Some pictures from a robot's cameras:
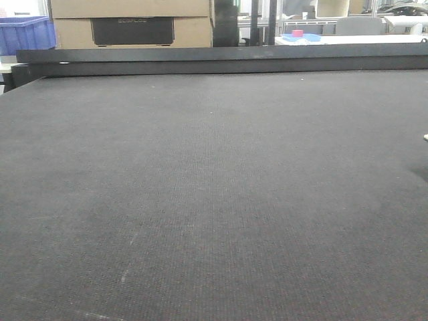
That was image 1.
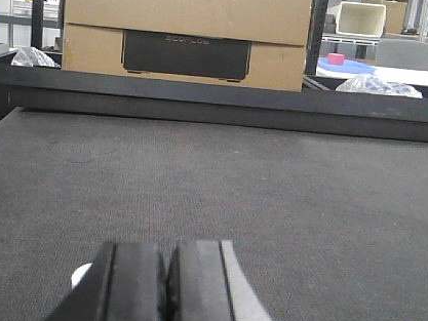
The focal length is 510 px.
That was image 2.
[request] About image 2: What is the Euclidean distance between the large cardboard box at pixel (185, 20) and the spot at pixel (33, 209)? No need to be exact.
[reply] 516 mm
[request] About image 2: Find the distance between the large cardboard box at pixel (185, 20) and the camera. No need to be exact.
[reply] 920 mm
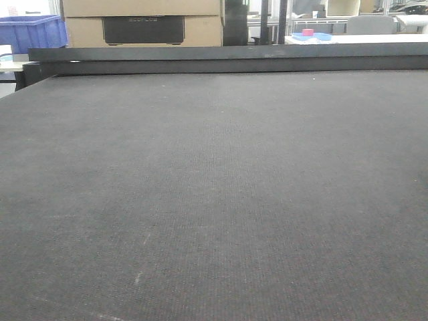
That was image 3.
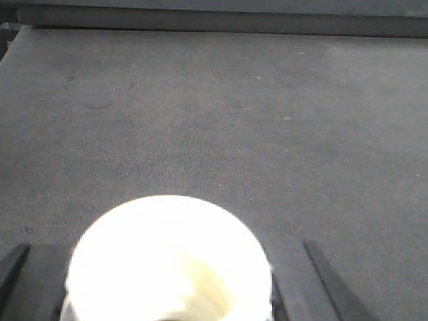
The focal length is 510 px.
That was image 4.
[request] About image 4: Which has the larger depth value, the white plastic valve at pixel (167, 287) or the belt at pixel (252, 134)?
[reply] the belt
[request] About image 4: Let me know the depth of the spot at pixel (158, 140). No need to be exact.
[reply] 639 mm
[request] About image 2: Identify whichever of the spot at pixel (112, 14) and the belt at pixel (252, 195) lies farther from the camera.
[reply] the spot at pixel (112, 14)
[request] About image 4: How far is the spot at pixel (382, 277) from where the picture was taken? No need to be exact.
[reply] 495 mm
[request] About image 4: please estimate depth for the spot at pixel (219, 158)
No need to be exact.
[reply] 618 mm
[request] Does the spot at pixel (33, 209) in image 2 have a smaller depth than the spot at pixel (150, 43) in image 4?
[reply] yes
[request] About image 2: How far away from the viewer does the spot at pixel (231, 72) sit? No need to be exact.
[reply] 961 mm
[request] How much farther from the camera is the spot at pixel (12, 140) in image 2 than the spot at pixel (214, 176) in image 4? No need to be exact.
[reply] 169 mm
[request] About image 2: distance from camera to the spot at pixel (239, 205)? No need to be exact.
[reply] 613 mm
